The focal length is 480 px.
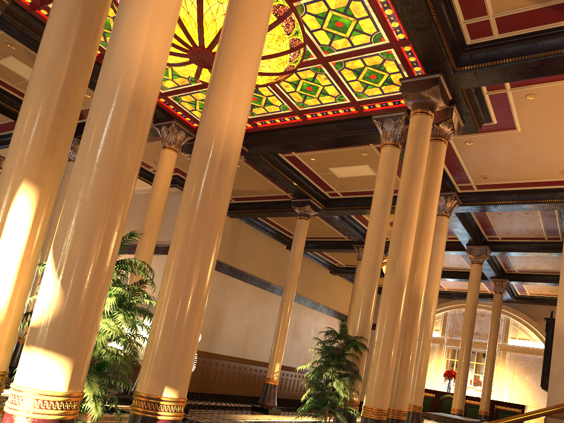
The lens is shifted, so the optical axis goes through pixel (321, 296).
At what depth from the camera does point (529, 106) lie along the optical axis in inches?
317

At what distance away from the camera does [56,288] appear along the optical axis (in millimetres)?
2610

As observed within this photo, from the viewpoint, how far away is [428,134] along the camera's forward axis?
23.9ft

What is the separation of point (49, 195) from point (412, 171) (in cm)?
514

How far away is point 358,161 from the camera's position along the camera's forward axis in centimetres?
1117

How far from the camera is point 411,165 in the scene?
23.4ft

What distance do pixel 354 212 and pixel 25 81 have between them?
834 cm

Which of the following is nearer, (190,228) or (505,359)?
(190,228)

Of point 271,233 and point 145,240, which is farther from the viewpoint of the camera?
point 271,233

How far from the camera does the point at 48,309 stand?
2592mm

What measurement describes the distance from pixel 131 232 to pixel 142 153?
1103 mm

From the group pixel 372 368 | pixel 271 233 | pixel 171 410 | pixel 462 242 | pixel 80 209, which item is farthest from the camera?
pixel 271 233

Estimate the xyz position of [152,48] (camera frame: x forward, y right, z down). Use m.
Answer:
(2.91, -1.04, -1.51)

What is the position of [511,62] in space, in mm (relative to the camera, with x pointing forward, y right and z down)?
(6692, 2633, -3274)

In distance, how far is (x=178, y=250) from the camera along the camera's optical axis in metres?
3.40

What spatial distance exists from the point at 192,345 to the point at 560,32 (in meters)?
6.28

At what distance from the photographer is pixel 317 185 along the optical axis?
1298 centimetres

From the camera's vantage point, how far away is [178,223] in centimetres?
346

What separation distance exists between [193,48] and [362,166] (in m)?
5.22

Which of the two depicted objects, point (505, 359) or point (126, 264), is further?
point (505, 359)

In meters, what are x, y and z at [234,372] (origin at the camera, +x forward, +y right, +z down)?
(17.06, -3.00, 2.68)

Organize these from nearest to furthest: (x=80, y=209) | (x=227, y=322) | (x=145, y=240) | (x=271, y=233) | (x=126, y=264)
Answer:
(x=80, y=209) → (x=126, y=264) → (x=145, y=240) → (x=227, y=322) → (x=271, y=233)

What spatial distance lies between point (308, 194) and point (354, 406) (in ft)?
23.3
